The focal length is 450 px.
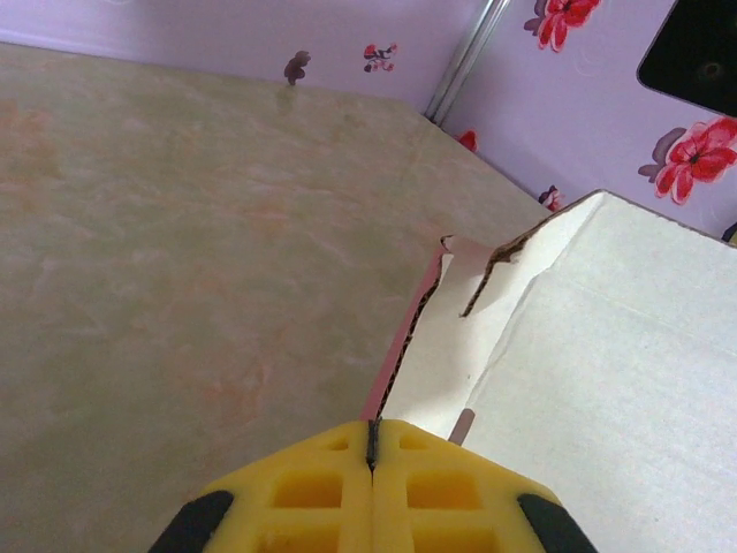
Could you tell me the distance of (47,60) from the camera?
35.5 cm

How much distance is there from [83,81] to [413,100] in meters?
0.507

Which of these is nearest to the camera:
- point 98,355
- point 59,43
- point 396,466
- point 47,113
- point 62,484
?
point 396,466

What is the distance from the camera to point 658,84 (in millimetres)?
159

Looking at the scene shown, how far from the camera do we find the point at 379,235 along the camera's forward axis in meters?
0.364

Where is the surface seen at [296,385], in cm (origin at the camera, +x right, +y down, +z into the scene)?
(-3.5, 5.3, 21.9)

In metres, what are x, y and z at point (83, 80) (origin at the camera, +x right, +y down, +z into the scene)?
(-0.227, -0.156, 0.356)

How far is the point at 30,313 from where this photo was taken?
0.623 ft

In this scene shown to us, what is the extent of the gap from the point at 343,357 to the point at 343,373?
11 millimetres

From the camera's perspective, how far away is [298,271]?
286 mm

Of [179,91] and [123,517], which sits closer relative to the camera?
[123,517]

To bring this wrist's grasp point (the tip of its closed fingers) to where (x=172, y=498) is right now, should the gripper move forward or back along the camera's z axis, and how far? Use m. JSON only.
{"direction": "forward", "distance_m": 0.064}

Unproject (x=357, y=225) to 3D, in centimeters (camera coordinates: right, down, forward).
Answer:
(-0.9, -4.1, 36.2)

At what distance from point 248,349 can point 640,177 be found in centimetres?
61.5

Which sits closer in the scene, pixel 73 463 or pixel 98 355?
pixel 73 463

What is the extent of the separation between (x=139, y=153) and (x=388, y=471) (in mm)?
313

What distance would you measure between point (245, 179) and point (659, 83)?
0.271 m

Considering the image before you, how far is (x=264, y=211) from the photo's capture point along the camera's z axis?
0.321m

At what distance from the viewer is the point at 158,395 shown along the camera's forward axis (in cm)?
18.6

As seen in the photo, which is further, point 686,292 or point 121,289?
point 121,289

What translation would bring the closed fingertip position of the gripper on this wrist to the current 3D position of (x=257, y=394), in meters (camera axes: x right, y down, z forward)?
(-0.052, 0.024, 0.111)

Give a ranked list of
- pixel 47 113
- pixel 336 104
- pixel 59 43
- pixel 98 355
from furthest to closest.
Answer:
1. pixel 336 104
2. pixel 59 43
3. pixel 47 113
4. pixel 98 355

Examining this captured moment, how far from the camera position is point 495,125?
73.9 centimetres

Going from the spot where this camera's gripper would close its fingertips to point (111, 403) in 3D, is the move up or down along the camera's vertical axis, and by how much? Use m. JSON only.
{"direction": "down", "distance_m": 0.020}

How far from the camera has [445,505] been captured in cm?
7.1

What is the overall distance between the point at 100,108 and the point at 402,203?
0.256 metres

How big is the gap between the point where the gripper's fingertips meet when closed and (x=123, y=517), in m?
0.111
